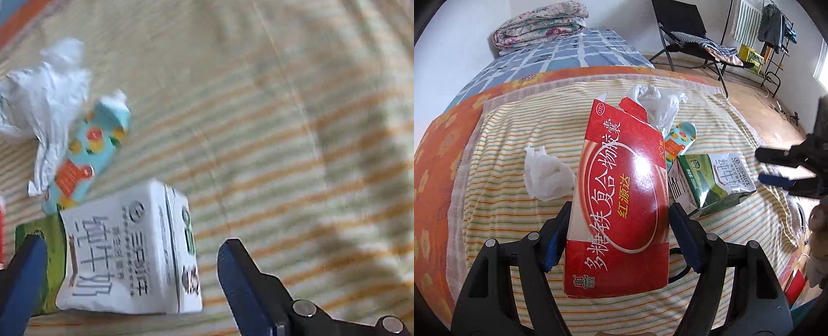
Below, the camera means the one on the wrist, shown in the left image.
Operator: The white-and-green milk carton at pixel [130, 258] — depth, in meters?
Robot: 0.147 meters.
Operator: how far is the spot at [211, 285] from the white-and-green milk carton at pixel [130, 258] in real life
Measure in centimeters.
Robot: 4.8 centimeters.
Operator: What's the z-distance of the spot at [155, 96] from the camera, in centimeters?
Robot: 21.6 centimeters.
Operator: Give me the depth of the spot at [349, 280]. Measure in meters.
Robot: 0.140 meters.
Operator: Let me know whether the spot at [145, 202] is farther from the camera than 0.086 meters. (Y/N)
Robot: Y.
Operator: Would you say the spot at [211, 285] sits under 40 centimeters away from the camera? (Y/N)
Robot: Y.
